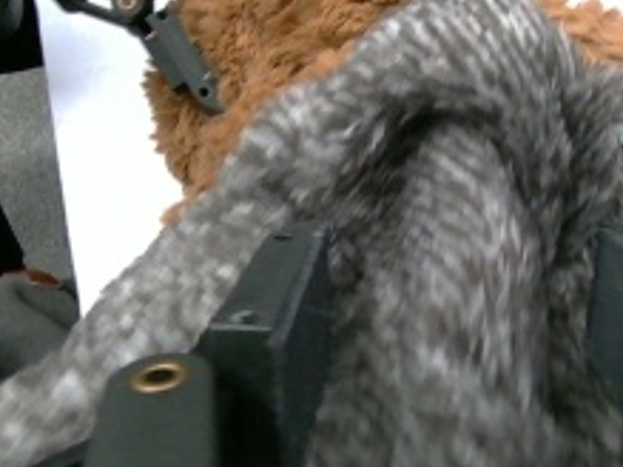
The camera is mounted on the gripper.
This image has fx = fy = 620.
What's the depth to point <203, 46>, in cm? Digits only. 21.8
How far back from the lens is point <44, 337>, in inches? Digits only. 14.7
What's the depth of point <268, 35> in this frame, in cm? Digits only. 20.6
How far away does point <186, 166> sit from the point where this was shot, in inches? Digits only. 8.9
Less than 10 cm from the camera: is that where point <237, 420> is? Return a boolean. True
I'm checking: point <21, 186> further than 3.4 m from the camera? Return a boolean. False
